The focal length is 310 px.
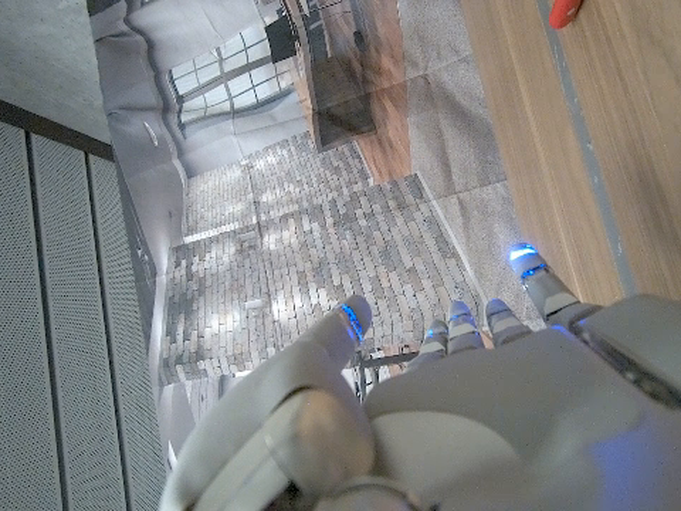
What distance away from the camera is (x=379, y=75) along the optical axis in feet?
2.00

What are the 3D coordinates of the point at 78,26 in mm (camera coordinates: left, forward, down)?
(760, 1073, -619)

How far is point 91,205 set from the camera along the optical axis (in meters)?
1.50

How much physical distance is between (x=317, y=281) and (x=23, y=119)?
142.3 centimetres

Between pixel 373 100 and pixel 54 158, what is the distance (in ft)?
4.69

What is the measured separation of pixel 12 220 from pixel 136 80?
82.5cm

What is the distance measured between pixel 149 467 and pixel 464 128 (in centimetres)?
169.5

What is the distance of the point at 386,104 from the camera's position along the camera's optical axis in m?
0.60

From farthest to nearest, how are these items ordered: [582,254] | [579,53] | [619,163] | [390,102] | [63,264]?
[63,264], [390,102], [582,254], [579,53], [619,163]

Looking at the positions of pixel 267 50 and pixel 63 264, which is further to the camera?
pixel 63 264

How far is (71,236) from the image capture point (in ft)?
4.60

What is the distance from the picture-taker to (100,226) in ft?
4.94

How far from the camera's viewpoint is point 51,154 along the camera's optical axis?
1414 millimetres

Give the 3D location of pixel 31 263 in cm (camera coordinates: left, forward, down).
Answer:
(107.5, 126.7, 3.1)

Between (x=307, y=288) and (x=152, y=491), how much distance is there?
53.07 inches

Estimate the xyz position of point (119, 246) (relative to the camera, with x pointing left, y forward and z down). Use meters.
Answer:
(0.974, 1.562, -0.033)

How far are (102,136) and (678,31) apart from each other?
1902 mm

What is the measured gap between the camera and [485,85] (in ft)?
1.59

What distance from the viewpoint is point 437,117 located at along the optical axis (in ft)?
1.83

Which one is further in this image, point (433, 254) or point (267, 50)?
point (267, 50)

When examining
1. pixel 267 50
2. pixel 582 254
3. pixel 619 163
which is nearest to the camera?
pixel 619 163

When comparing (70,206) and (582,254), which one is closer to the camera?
(582,254)

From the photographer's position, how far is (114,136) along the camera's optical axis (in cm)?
84.4
